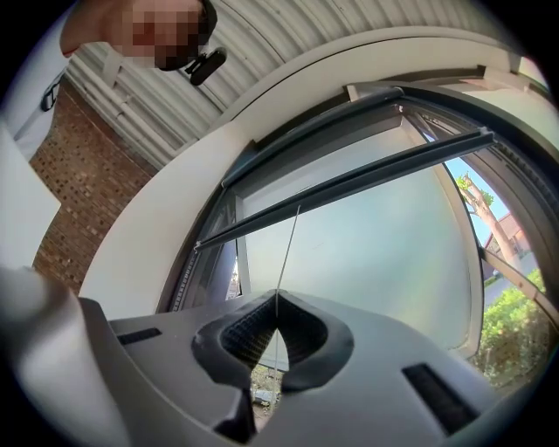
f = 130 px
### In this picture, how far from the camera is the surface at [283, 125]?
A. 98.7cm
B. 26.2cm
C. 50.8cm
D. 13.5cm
A

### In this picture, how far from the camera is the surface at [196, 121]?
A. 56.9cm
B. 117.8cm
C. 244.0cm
B

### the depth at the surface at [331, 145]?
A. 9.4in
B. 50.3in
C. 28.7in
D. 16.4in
D

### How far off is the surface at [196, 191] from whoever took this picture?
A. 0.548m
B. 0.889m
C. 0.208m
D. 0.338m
A

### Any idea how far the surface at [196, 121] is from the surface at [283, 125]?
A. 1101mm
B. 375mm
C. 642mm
A

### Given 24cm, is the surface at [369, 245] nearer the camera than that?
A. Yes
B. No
B

